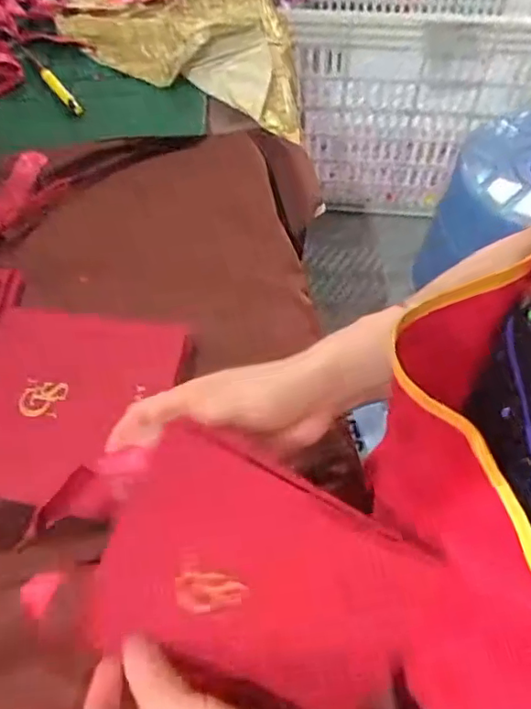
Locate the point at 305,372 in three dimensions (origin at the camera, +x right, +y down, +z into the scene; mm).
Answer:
(23, 10, 319)

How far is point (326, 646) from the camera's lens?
24.5 cm

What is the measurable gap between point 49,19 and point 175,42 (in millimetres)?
155

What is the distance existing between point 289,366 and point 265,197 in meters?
0.369

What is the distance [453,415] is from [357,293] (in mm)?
906

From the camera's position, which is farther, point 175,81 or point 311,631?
point 175,81

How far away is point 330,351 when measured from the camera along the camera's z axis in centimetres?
32.5

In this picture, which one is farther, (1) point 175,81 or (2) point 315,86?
(2) point 315,86

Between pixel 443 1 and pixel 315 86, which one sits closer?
pixel 315 86

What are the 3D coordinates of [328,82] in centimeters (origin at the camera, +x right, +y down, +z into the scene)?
(10.8, -46.7, 94.9)

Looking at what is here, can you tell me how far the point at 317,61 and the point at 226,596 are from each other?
0.887 m

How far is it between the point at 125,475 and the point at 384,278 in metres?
0.939

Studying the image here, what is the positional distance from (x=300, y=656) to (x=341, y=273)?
2.989 ft

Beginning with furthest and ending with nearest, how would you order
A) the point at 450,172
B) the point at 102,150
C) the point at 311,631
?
the point at 450,172 > the point at 102,150 > the point at 311,631

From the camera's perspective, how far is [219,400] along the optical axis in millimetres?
310

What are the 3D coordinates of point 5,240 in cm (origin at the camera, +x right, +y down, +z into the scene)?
(-22.6, -9.9, 48.0)

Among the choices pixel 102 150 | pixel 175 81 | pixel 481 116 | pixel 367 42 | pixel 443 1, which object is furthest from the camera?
pixel 443 1

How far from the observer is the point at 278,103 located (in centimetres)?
56.4

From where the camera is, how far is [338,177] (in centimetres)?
113.3

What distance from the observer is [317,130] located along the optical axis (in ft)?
3.417

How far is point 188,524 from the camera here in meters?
0.255

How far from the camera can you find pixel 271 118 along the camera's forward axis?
21.65 inches

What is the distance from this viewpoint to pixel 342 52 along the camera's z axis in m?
0.885
